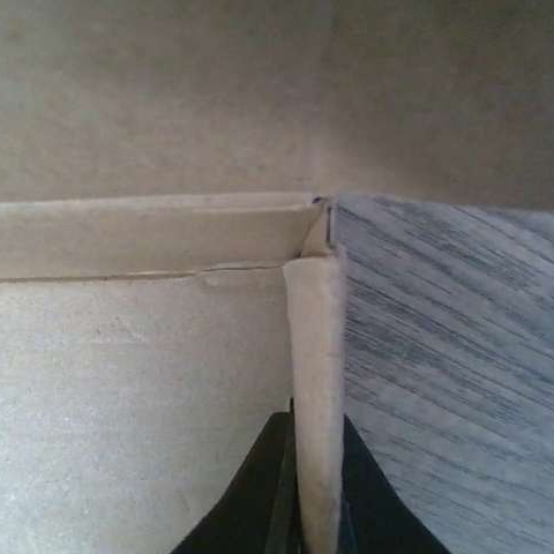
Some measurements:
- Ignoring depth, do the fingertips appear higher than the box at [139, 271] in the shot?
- No.
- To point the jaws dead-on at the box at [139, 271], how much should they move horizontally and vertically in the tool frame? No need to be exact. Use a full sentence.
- Move 4 cm to the left and 3 cm up to align with the box at [139, 271].
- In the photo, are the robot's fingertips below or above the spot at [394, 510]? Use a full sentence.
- The robot's fingertips appear above the spot at [394, 510] in the photo.
